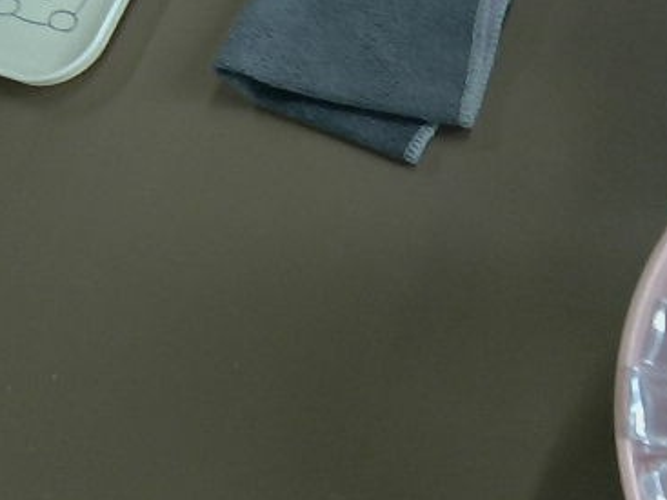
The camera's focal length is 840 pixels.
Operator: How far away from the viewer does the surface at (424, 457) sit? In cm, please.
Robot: 33.9 centimetres.
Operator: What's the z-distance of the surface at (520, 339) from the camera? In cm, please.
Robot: 34.1 centimetres.
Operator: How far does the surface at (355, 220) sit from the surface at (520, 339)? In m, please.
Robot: 0.091 metres.
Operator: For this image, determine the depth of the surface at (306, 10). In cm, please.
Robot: 40.5 centimetres.
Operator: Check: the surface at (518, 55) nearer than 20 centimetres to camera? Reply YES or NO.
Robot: NO.
